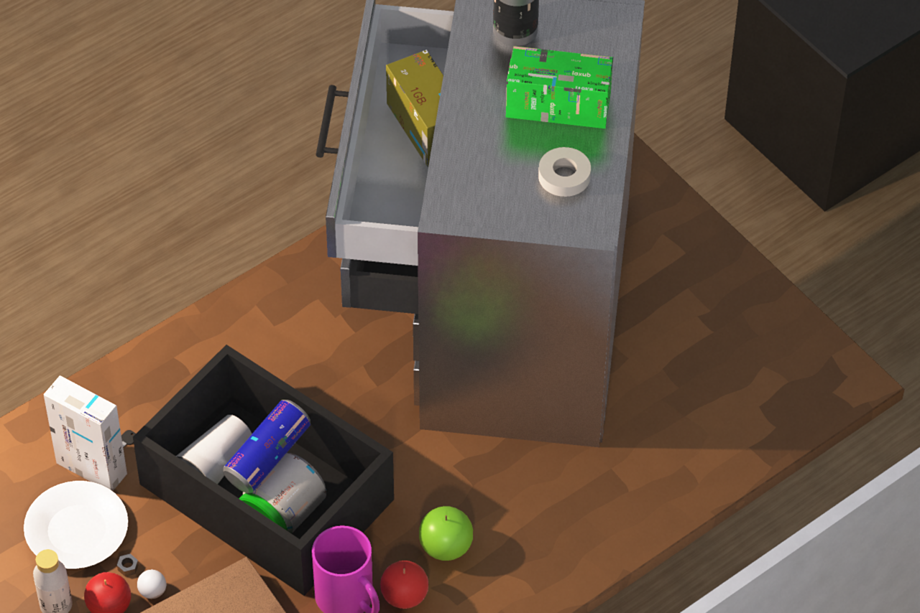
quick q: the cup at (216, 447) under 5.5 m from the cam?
yes
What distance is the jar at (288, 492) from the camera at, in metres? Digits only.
4.08
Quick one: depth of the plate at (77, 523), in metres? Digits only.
4.15
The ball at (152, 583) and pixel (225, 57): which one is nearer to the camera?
ball at (152, 583)
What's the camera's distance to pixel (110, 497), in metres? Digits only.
4.16
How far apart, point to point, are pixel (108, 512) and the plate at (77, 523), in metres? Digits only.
0.05
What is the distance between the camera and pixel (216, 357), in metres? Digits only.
4.18
